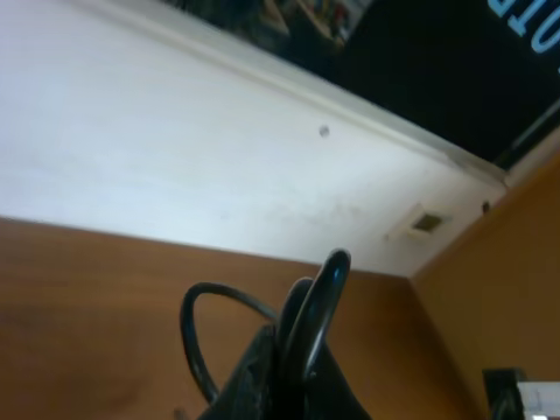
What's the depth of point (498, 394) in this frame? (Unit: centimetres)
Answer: 25.5 cm.
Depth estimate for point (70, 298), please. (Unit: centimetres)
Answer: 56.9 cm.
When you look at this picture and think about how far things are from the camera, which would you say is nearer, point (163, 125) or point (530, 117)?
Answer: Point (163, 125).
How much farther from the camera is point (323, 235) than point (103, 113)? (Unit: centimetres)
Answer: 32.7 cm.
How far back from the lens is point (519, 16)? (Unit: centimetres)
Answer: 62.5 cm.
